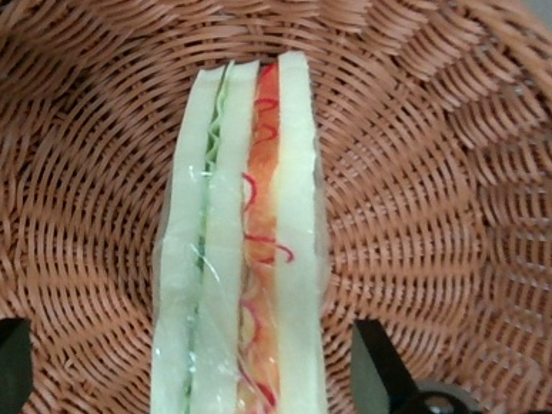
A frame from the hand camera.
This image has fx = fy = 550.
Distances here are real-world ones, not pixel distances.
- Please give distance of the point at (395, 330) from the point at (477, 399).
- 1.8 inches
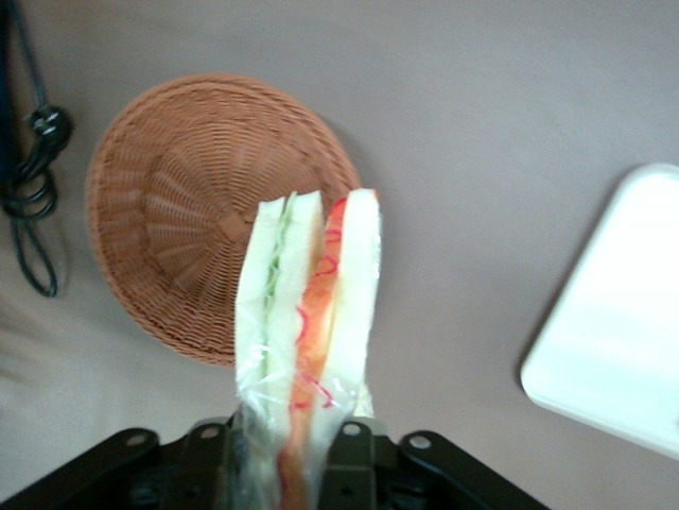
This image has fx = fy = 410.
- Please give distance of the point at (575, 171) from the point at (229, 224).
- 14.1 inches
